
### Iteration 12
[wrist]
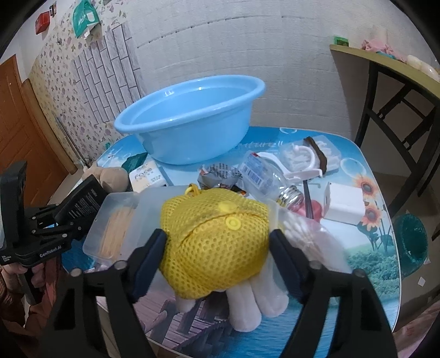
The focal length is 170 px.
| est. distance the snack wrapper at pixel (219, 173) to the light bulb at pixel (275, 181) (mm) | 59 |

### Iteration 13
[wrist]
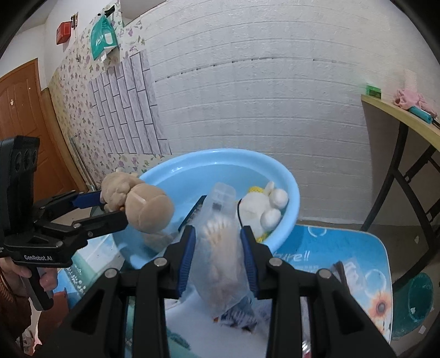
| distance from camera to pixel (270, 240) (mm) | 136 |
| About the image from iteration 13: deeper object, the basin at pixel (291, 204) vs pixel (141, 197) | basin at pixel (291, 204) |
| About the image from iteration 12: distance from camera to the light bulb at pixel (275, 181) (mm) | 161 |
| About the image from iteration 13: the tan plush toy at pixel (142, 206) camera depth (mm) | 127 |
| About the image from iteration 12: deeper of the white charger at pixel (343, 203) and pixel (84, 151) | pixel (84, 151) |
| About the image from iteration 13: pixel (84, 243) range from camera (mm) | 100 |
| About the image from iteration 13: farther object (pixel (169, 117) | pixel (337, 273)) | pixel (169, 117) |
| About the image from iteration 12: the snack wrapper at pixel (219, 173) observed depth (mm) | 180 |
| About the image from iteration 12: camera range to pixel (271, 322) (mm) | 98 |
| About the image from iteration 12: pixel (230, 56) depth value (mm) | 556 |
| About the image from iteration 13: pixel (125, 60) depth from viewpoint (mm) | 600 |
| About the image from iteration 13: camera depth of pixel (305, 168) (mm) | 657 |
